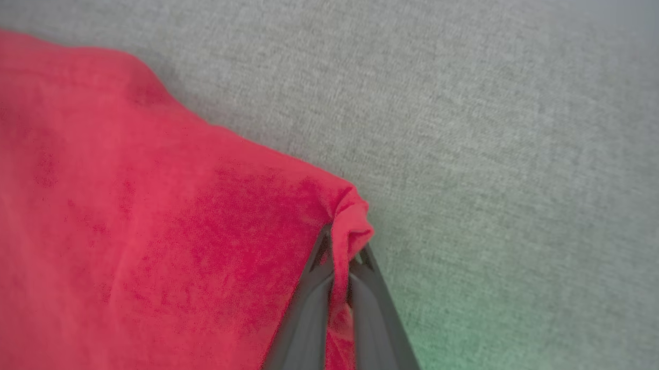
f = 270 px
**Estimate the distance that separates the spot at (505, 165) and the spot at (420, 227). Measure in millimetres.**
It comes to 41 mm.

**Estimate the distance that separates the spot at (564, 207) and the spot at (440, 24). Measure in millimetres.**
It comes to 87 mm.

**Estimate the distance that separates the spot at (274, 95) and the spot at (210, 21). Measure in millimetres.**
It comes to 43 mm.

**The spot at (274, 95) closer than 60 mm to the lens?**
No.

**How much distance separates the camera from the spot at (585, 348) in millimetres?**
The spot at (585, 348) sits about 95 mm away.

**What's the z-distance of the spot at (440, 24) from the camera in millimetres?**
About 105 mm from the camera.

